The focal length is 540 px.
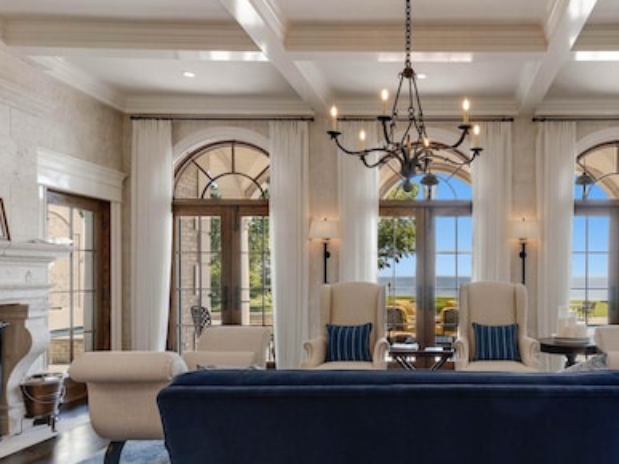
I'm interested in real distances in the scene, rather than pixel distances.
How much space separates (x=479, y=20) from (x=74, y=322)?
4808 mm

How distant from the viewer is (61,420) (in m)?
4.78

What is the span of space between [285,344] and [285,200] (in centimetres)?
164

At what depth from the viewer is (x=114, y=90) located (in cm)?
615

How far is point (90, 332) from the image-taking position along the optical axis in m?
6.04

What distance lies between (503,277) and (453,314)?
0.79m

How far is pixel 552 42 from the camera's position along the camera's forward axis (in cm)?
403

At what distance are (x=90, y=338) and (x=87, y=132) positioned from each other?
87.0 inches

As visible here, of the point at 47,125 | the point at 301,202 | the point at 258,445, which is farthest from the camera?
the point at 301,202

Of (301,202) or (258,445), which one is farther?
(301,202)

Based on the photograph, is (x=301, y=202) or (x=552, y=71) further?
(x=301, y=202)

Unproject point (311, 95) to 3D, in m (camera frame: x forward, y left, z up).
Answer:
(5.59, -0.03, 1.38)

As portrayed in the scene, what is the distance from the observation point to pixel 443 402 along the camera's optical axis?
1928 mm

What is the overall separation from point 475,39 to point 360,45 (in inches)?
35.9

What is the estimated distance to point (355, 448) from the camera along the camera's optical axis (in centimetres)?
199

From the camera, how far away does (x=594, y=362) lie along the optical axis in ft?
8.05

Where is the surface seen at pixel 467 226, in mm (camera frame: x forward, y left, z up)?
(6288, -1895, 62)

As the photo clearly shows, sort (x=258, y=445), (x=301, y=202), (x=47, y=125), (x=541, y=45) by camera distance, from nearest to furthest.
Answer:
(x=258, y=445), (x=541, y=45), (x=47, y=125), (x=301, y=202)

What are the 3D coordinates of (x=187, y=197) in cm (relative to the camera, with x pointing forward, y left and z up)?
(672, 146, 40)

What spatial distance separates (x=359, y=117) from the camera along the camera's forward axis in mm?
6199

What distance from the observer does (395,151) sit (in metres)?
3.58

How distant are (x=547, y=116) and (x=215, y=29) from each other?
3.76 meters

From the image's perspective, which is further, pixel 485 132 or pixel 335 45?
pixel 485 132
